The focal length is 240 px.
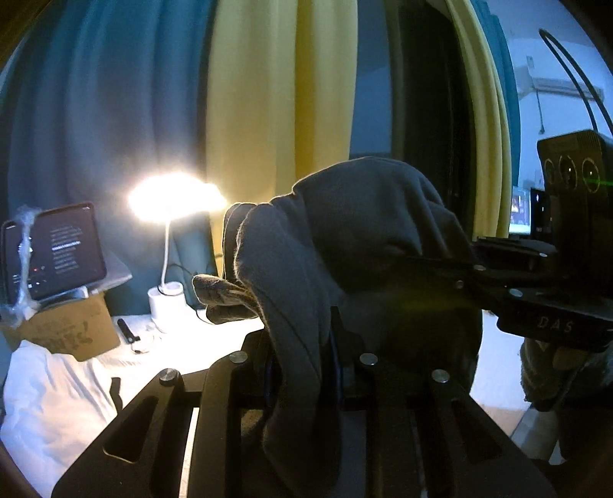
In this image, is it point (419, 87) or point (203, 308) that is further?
point (419, 87)

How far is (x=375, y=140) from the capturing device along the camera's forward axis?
1.030 metres

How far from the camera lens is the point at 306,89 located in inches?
18.16

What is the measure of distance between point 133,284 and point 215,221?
9.81 inches

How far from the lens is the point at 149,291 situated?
0.443 m

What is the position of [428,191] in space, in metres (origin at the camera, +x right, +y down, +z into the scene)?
(0.081, -0.041, 0.135)

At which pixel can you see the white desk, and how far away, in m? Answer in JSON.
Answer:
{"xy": [199, 347], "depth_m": 0.404}

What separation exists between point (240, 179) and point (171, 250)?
0.716 feet

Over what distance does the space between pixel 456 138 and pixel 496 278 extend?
114.4 cm

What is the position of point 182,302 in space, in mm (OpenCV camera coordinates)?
(-287, 112, 489)

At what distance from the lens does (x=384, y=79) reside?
3.102 ft

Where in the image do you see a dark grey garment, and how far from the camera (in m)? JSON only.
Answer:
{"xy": [345, 245], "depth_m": 0.121}

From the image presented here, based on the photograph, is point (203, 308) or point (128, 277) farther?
point (203, 308)

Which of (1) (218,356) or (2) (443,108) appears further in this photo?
(2) (443,108)

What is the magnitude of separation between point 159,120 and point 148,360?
17.66 inches

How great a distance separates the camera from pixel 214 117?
395mm

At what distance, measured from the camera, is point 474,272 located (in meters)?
0.100

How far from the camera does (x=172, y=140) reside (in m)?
0.364

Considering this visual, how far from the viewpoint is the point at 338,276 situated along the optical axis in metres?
0.126
